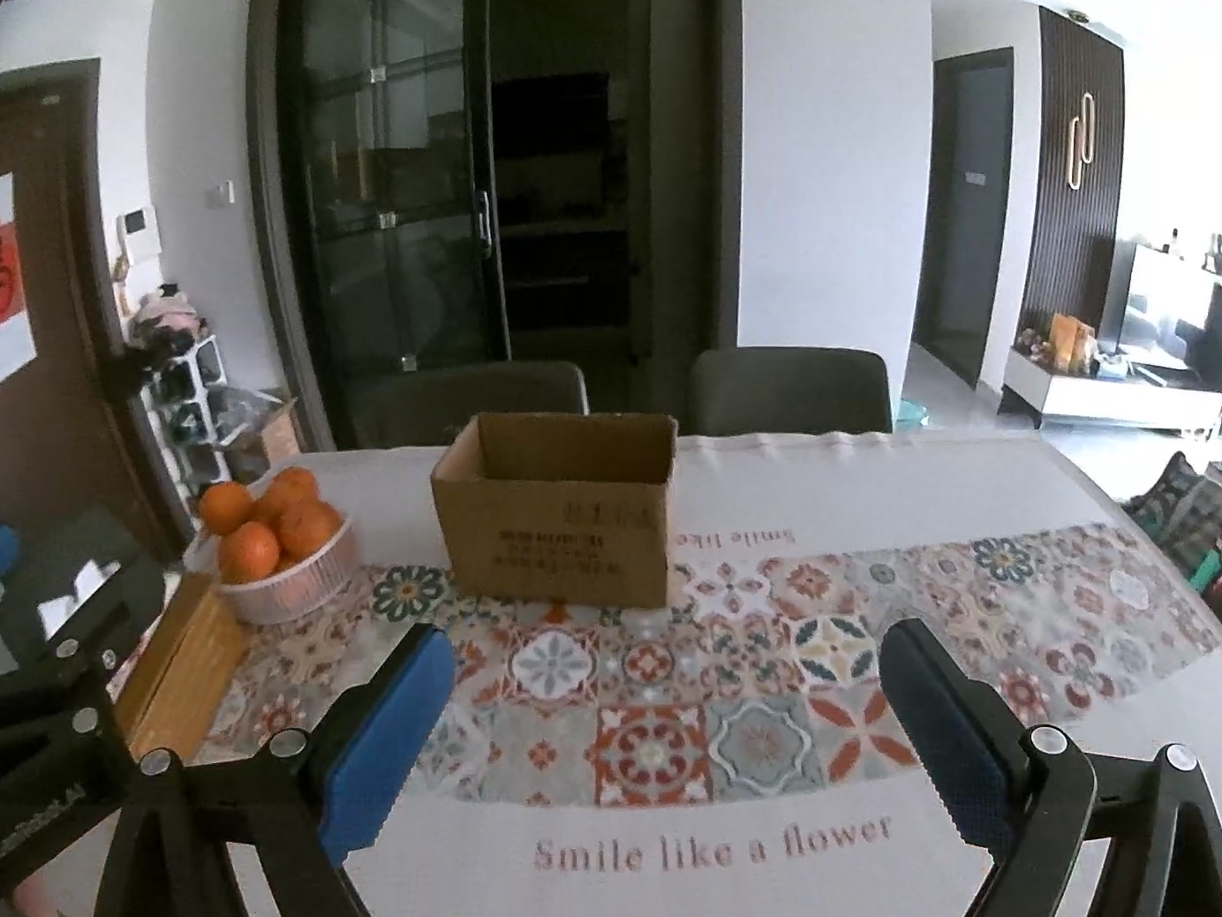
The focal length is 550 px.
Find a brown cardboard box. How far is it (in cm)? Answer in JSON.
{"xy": [546, 503], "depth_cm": 49.4}
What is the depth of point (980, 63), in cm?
217.7
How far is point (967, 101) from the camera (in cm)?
246.5
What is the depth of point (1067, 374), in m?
2.15
